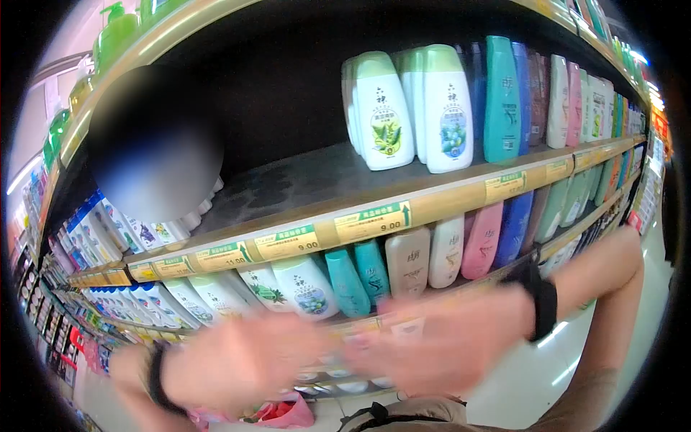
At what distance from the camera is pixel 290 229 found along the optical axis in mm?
250

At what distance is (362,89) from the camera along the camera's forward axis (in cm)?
24.3

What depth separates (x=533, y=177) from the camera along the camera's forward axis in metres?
0.242

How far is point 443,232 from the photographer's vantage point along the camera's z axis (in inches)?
13.48

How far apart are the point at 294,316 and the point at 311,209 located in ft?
1.037

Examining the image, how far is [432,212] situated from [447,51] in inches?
7.80

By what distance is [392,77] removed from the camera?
23.6cm

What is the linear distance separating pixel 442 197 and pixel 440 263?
181 millimetres

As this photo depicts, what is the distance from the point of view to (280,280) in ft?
1.132

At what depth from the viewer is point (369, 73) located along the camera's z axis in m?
0.231

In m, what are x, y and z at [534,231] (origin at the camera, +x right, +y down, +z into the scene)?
(0.455, 0.048, 0.375)

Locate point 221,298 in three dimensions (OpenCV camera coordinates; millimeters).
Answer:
(-238, 170, 359)

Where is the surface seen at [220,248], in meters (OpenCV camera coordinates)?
(-0.160, 0.048, 0.253)

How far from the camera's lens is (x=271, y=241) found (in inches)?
9.91

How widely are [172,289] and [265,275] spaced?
0.232m

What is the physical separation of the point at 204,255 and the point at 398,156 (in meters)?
0.303

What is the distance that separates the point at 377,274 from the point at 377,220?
166mm

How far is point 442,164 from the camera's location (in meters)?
0.258
